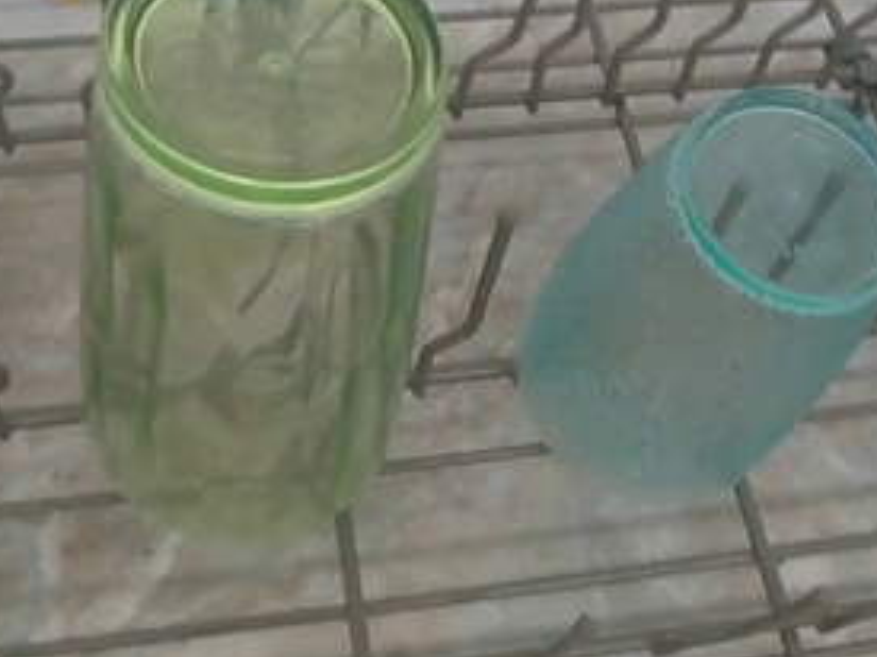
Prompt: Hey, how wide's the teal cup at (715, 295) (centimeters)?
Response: I'd say 6 cm.

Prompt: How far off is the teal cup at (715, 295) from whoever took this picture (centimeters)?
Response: 26 cm from the camera.

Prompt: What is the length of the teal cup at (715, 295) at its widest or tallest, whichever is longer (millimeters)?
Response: 111 mm end to end.

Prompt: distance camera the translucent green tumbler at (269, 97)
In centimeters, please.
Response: About 22 cm from the camera.

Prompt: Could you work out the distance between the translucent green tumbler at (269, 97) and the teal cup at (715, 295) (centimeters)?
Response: Looks like 10 cm.

